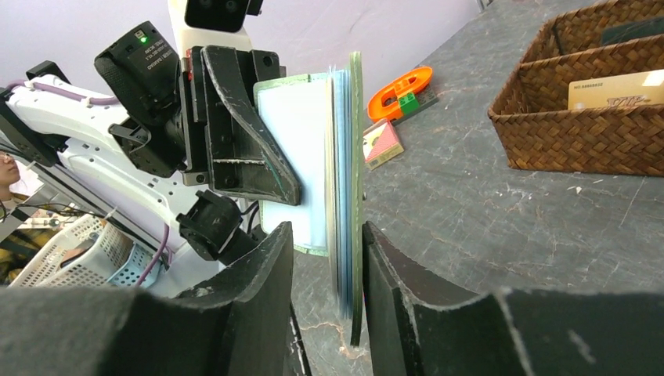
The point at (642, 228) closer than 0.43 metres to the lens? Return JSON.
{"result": true}
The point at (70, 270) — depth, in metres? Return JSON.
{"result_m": 0.693}
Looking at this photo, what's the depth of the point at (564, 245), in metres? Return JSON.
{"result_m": 0.298}
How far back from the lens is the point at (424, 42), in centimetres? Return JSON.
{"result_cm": 83.1}
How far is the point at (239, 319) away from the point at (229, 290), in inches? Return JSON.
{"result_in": 0.6}
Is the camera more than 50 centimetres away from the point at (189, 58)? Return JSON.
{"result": false}
